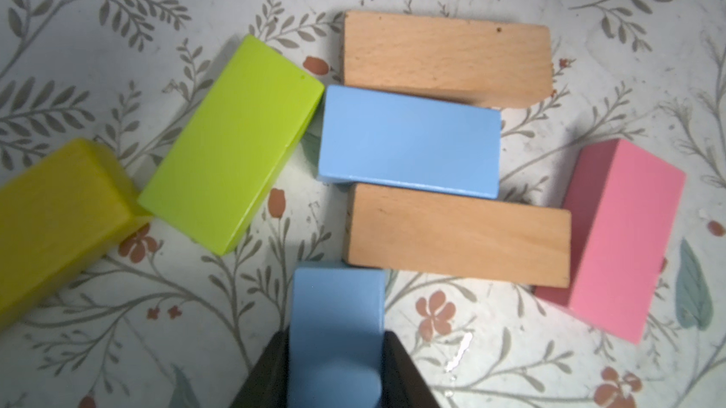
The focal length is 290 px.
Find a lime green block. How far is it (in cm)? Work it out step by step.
Position in the image: (233, 144)
Endpoints: (181, 231), (292, 63)
Apparent size = √((292 - 181)² + (231 - 63)²) = 201 px
True size ≈ 6.0 cm
Depth = focal length × true size / apparent size = 290 × 6.0 / 201 = 8.7 cm
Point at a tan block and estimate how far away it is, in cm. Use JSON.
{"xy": [457, 232], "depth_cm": 9.4}
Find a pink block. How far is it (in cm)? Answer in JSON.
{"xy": [620, 237], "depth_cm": 9.9}
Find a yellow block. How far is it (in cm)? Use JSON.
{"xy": [19, 237], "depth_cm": 8.2}
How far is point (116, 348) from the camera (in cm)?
9.4
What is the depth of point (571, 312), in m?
0.099
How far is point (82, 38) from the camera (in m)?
0.102
